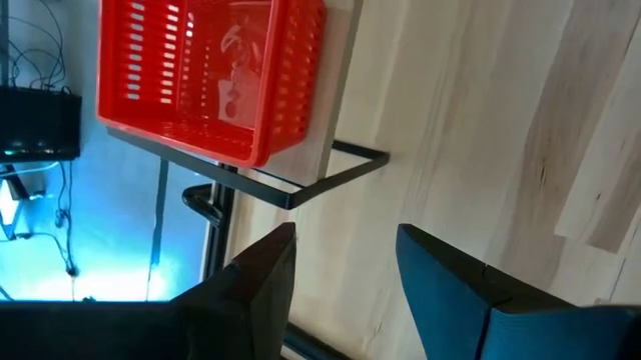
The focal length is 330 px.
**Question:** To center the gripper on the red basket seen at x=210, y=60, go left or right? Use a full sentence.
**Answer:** Aligning the TCP with the red basket requires a shift to the left.

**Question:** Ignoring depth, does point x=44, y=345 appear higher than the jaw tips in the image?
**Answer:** No.

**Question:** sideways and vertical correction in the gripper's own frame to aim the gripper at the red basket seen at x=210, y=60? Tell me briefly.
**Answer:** Shift 97 mm left and 59 mm up.

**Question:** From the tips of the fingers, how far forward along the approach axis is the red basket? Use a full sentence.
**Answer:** Measured along the approach axis, the fingertips are short of the red basket by 169 mm.

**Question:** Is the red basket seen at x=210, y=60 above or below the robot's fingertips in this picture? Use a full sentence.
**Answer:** In the picture, the red basket seen at x=210, y=60 is above the robot's fingertips.

